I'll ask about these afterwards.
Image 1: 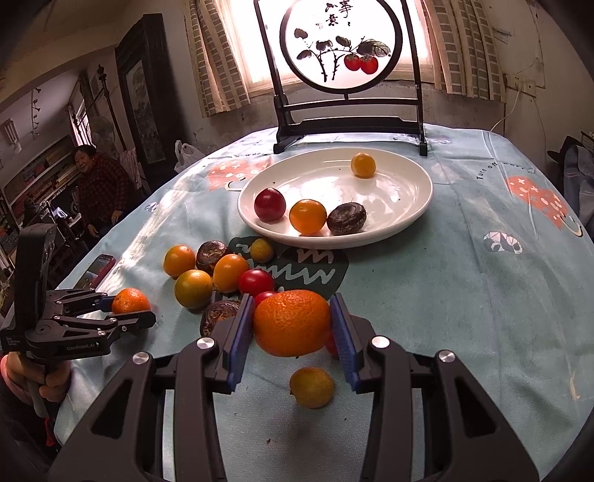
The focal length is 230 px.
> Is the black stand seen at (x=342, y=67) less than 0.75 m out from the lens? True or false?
true
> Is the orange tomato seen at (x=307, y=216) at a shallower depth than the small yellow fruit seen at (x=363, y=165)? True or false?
true
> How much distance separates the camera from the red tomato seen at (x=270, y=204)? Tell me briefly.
It's roughly 0.268 m from the lens.
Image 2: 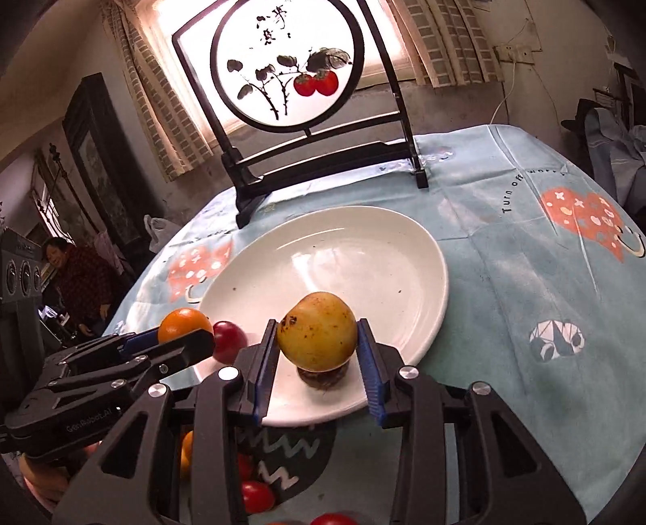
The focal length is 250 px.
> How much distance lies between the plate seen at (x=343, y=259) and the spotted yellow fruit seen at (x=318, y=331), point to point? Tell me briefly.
I'd say 0.181 m.
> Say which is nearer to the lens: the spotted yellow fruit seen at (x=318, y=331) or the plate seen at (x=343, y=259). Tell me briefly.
The spotted yellow fruit is closer.
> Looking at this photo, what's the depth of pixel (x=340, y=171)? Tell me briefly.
Around 0.436 m.
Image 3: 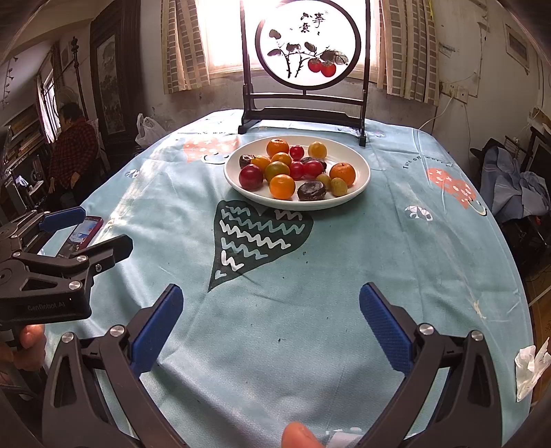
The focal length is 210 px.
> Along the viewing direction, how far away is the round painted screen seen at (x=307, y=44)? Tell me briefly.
The round painted screen seen at (x=307, y=44) sits about 0.410 m away.
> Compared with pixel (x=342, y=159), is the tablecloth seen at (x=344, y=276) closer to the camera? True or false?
true
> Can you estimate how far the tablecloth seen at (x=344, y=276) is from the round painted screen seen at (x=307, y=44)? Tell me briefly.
That's roughly 0.572 m.
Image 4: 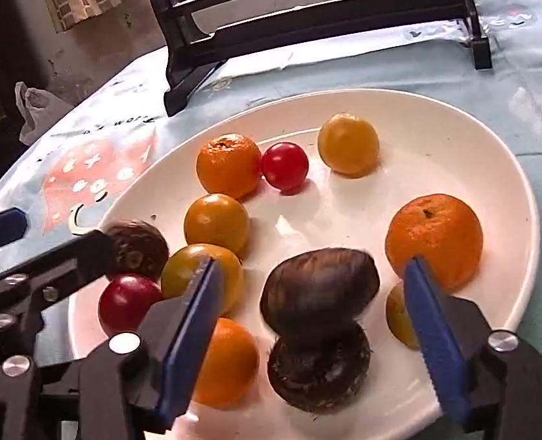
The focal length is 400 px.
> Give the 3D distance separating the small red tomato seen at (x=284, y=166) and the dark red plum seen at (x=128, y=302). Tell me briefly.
About 0.125 m.
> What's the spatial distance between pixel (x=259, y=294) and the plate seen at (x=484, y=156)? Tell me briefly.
I'd say 0.143 m.
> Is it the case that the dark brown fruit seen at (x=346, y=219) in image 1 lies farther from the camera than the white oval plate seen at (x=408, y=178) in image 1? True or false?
false
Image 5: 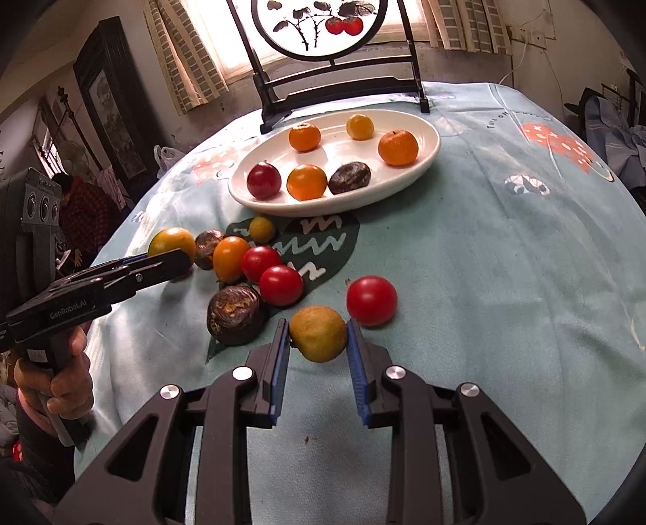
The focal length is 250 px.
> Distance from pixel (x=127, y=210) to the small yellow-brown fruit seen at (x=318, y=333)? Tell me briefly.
Around 2.152 m.
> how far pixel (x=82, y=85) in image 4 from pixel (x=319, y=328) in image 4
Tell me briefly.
Close to 1.585 m.
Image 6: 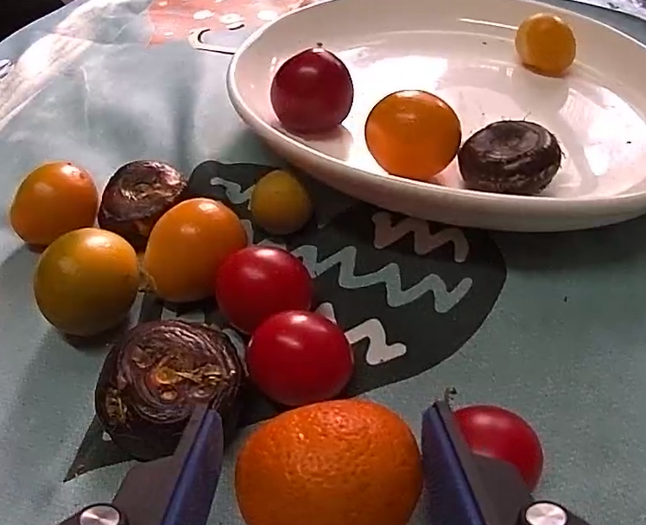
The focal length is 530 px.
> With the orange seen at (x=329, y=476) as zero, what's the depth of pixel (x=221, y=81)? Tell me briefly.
The gap is 0.208 m.
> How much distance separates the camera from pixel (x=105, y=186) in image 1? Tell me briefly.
Depth: 1.251 m.
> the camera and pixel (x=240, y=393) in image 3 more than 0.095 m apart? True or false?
true
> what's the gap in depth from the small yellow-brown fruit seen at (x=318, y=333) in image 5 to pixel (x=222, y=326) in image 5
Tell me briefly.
By about 0.050 m.
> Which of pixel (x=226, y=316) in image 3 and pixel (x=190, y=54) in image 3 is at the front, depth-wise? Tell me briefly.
Closer: pixel (x=226, y=316) in image 3
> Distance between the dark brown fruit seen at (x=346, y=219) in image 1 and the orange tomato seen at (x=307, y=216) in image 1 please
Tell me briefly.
Approximately 0.040 m.
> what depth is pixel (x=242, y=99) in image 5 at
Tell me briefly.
I'd estimate 1.070 m.
